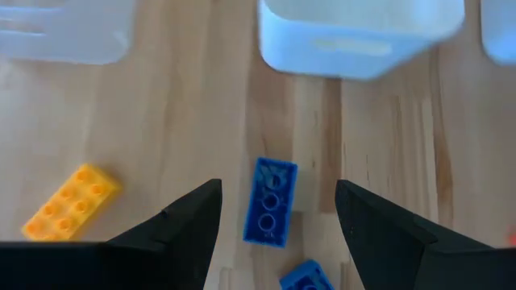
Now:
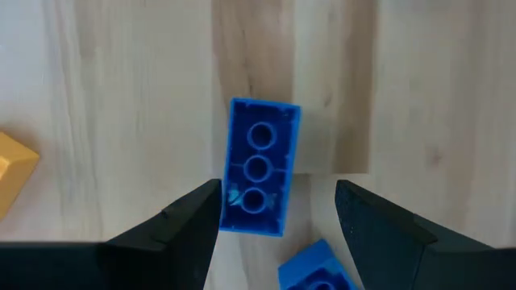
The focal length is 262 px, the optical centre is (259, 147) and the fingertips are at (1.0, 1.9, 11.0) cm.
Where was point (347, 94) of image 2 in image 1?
[326, 160]
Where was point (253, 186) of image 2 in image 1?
[267, 213]
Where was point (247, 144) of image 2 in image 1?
[265, 186]
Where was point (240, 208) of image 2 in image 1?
[258, 227]
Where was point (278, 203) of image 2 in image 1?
[282, 225]
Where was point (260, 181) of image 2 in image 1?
[272, 210]
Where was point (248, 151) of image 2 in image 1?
[265, 191]
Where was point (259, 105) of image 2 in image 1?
[273, 162]
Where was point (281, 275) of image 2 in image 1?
[282, 283]
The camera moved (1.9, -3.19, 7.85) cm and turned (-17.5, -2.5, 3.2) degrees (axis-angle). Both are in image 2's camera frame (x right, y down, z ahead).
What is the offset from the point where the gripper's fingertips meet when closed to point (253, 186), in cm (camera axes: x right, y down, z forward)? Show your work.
Same point in image 1: (267, 213)
Lens distortion: small
Corrected for the turn = (267, 213) rotated by (17.5, 2.5, -3.2) degrees = (280, 131)
Parallax in y = 131 - 186 = -55 px
Pixels from centre = 131 - 147 = -16 px
Depth = (focal length · move down - pixels from centre · move ahead) / parallax = (262 · (-3.19) - (-16) · 7.85) / (-55) = (-835.78 - (-125.6)) / (-55) = -710.18 / (-55) = 12.9 cm
Right of the camera = (x - centre x) · depth / focal length = (253 - 259) · 12.9 / 262 = -0.3 cm
Down from the camera = (y - centre y) · depth / focal length = (186 - 147) · 12.9 / 262 = 1.9 cm
Offset = (right, down, depth) - fingertips = (-0.3, 1.9, 12.9) - (1.0, 1.9, 11.0) = (-1.3, 0.0, 1.9) cm
Would the fingertips close on that exact spot? no
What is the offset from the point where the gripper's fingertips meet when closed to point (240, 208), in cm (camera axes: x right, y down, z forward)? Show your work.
Same point in image 1: (258, 227)
Lens distortion: small
Corrected for the turn = (258, 227) rotated by (17.5, 2.5, -3.2) degrees = (271, 144)
Parallax in y = 144 - 208 = -64 px
Pixels from centre = 144 - 147 = -3 px
Depth = (focal length · move down - pixels from centre · move ahead) / parallax = (262 · (-3.19) - (-3) · 7.85) / (-64) = (-835.78 - (-23.55)) / (-64) = -812.23 / (-64) = 12.7 cm
Right of the camera = (x - centre x) · depth / focal length = (240 - 259) · 12.7 / 262 = -0.9 cm
Down from the camera = (y - centre y) · depth / focal length = (208 - 147) · 12.7 / 262 = 3.0 cm
Offset = (right, down, depth) - fingertips = (-0.9, 3.0, 12.7) - (1.0, 1.9, 11.0) = (-1.9, 1.1, 1.7) cm
Would the fingertips close on that exact spot? maybe
